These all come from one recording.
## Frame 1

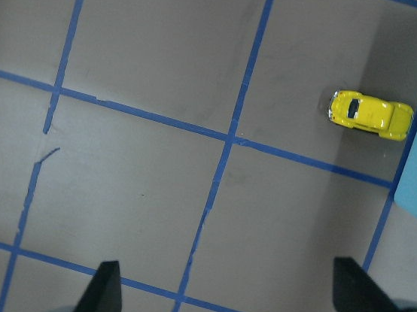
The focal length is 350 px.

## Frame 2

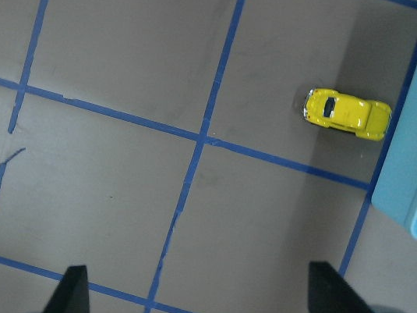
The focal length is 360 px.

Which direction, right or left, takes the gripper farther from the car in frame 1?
Left
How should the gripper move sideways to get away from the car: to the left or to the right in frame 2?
Left
